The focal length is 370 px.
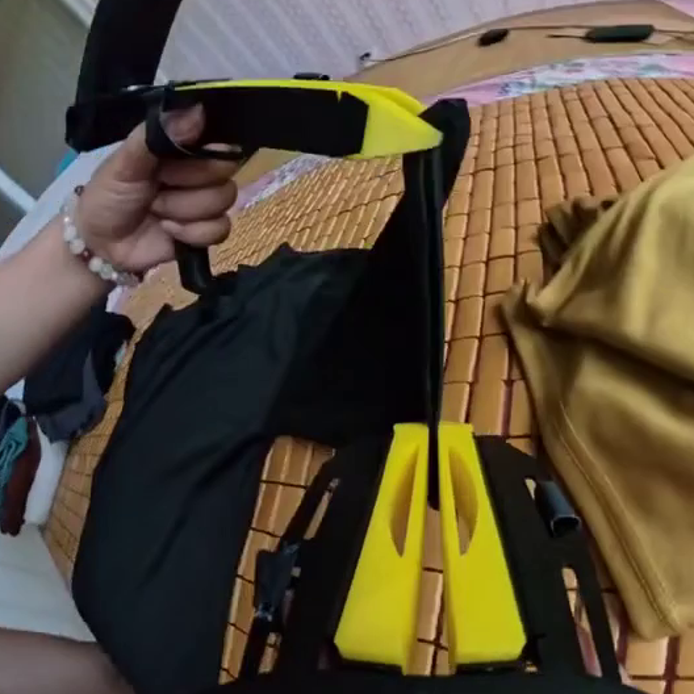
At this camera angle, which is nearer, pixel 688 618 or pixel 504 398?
pixel 688 618

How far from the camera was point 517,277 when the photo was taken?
0.253 meters

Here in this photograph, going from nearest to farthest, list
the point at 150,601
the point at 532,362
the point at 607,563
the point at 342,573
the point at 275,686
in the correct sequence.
the point at 275,686 < the point at 342,573 < the point at 607,563 < the point at 532,362 < the point at 150,601

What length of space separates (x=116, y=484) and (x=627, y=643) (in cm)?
60.7

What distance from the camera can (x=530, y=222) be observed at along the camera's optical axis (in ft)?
0.916

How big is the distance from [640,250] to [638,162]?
7.97 inches

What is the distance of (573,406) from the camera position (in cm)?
14.8

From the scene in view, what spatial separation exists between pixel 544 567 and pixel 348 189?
0.545 metres

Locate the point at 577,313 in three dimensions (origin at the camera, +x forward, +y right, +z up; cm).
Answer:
(16.6, 11.6, 2.2)

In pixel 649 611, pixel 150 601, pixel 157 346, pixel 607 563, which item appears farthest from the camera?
pixel 157 346

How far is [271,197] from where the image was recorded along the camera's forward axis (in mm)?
758

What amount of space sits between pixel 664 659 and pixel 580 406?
0.126 metres

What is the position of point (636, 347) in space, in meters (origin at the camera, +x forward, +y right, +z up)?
(0.128, 0.124, 0.005)

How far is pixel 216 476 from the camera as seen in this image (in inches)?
12.68

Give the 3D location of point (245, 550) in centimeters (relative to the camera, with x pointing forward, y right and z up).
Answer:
(25.8, -8.7, -15.2)

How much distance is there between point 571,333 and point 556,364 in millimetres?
19

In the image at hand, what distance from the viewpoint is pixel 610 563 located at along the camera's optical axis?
4.34 inches

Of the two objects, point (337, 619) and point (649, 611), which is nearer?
point (337, 619)

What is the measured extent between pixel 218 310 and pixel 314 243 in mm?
161

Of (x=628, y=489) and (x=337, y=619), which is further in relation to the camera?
(x=628, y=489)

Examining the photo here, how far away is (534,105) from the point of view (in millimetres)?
413

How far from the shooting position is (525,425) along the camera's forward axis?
18.1 cm

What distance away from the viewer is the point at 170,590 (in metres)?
0.286
